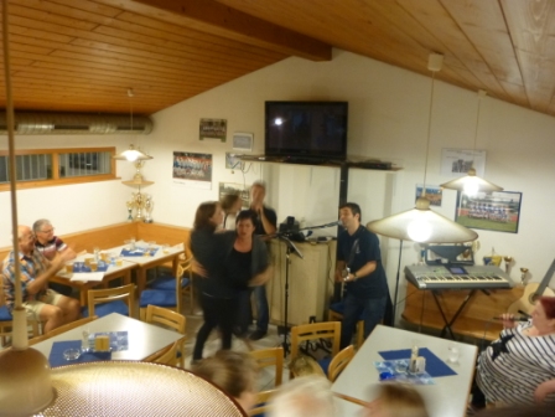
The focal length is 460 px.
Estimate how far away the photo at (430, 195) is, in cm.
510.8
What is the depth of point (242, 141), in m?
6.096
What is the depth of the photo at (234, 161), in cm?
621.9
